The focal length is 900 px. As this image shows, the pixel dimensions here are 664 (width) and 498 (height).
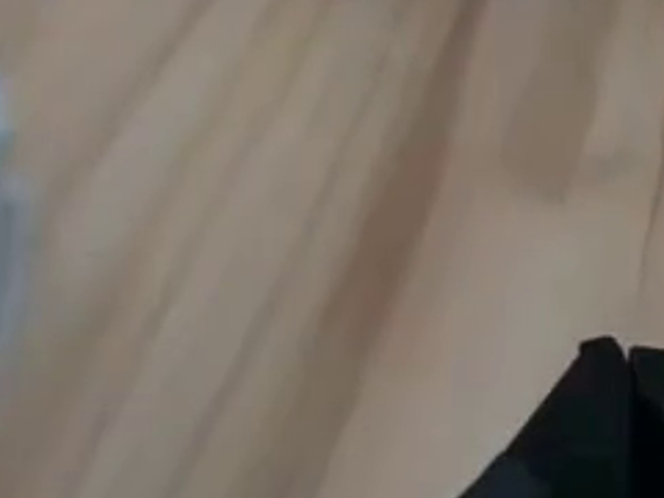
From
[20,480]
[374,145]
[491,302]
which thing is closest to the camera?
[20,480]

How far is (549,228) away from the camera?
45.3 centimetres

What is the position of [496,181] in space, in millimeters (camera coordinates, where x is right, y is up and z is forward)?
(85, 35, 461)

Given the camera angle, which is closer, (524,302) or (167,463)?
(167,463)

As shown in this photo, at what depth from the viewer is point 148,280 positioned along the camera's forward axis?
0.407 metres

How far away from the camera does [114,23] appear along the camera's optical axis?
46.7 centimetres

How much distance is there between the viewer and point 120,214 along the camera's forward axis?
42.0 centimetres

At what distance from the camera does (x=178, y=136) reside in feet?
1.452

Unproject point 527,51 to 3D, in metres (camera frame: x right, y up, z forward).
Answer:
(0.112, 0.115, 0.508)

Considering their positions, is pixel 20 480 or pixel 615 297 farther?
pixel 615 297

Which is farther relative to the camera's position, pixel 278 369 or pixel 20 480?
pixel 278 369

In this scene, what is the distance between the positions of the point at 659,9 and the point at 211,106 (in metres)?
0.293

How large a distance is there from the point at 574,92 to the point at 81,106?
25.4 centimetres

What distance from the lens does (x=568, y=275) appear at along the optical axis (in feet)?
1.446

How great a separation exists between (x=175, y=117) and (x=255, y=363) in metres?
0.127

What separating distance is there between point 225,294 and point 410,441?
0.102 m

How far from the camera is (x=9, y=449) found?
36.8 centimetres

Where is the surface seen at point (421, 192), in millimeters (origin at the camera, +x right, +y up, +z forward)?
(46, 28, 450)

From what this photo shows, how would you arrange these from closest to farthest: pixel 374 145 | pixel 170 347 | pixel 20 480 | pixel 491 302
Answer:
pixel 20 480 → pixel 170 347 → pixel 491 302 → pixel 374 145

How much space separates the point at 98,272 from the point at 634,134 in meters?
0.290

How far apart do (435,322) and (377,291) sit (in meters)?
0.030

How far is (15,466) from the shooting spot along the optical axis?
36.6cm

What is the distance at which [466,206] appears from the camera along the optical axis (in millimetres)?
451
